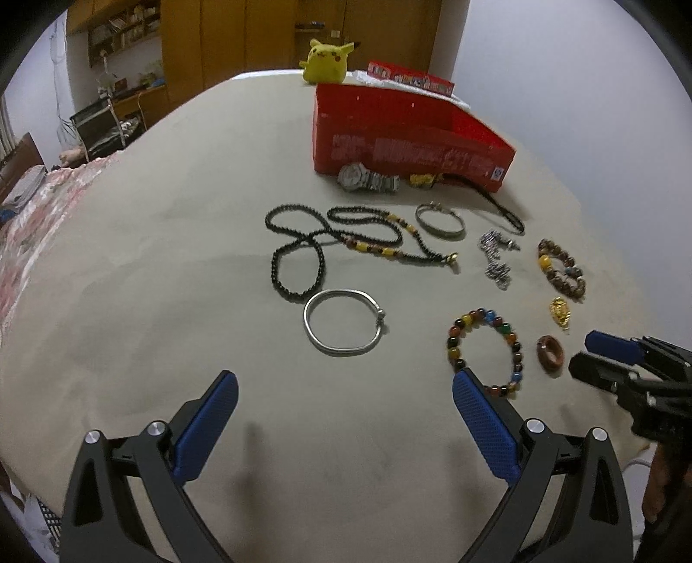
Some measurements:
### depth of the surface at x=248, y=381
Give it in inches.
5.2

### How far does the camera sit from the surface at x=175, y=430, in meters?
0.064

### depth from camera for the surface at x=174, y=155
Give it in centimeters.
28.7

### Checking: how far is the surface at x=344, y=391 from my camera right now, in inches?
5.4

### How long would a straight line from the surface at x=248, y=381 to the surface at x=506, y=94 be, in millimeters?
1874

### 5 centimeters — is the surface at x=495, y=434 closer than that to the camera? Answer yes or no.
no

